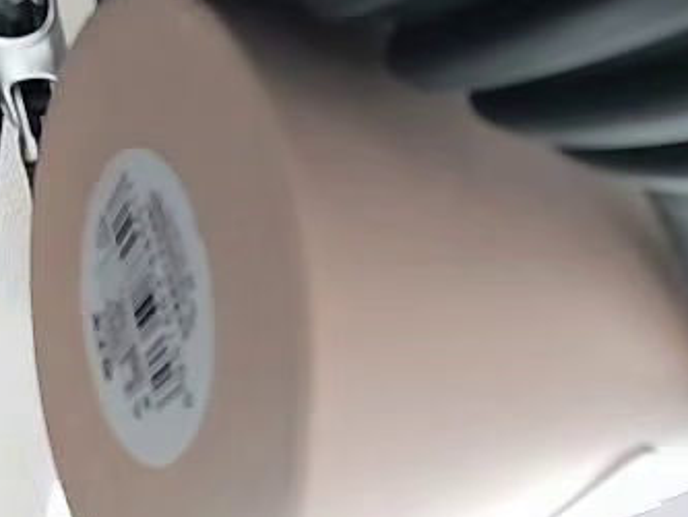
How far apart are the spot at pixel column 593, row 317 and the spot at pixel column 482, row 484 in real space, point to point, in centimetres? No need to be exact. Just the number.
3
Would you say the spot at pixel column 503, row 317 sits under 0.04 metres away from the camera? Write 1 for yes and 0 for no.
0
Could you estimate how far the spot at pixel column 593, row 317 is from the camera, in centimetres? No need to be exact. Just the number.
9
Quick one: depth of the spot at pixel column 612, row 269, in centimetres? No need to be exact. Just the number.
10
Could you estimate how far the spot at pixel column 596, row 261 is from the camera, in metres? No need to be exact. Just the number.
0.09
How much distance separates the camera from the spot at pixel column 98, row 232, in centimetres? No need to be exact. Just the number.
10
